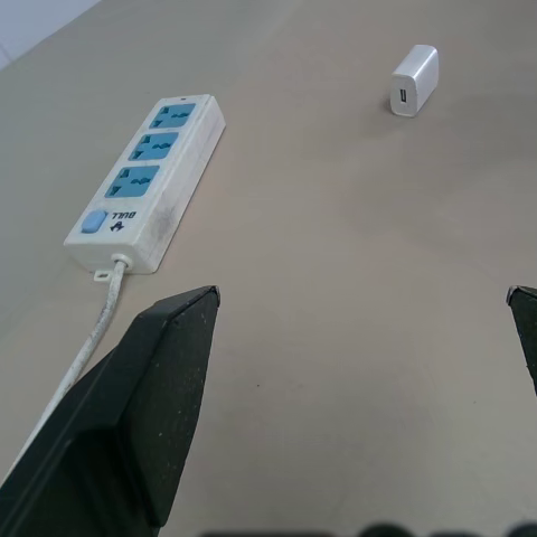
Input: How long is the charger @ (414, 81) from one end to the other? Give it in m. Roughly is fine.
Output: ~0.06 meters
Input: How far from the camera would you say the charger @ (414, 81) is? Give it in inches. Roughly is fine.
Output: ~13 inches
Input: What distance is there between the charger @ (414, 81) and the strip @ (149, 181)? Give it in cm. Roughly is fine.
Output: ~20 centimeters
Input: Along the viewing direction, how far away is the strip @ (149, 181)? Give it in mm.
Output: ~303 millimeters
